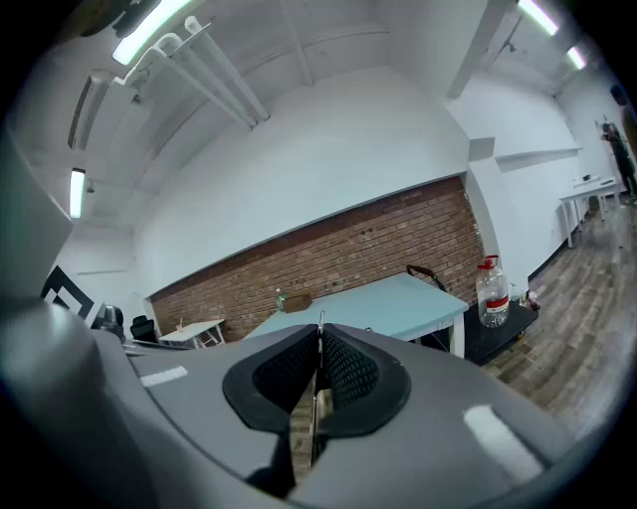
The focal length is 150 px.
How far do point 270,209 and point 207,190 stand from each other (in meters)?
0.987

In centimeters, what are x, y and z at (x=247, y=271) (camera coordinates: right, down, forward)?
(-77.6, 20.9, 151.3)

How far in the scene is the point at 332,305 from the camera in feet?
3.368

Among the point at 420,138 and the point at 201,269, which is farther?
the point at 201,269

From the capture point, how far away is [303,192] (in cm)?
123.4

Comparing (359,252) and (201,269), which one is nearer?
(359,252)

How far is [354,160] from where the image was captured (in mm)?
1133

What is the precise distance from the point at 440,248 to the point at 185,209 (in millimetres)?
2968

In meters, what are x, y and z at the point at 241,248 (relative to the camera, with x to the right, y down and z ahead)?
(-0.772, -0.043, 1.381)

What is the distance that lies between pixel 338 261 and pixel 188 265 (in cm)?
190.0

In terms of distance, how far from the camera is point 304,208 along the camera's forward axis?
1.235 metres

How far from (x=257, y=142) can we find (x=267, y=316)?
187.0 cm

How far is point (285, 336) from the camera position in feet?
0.274

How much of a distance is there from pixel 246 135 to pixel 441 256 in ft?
7.817

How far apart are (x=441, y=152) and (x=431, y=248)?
0.868 meters

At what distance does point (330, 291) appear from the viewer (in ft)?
4.367

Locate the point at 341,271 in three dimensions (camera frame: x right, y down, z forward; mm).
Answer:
(195, 172, 1308)

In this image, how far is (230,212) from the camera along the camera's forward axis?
1407 millimetres

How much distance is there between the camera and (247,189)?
1357 millimetres

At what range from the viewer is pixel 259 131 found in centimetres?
133.2

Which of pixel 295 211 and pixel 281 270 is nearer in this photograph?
pixel 295 211
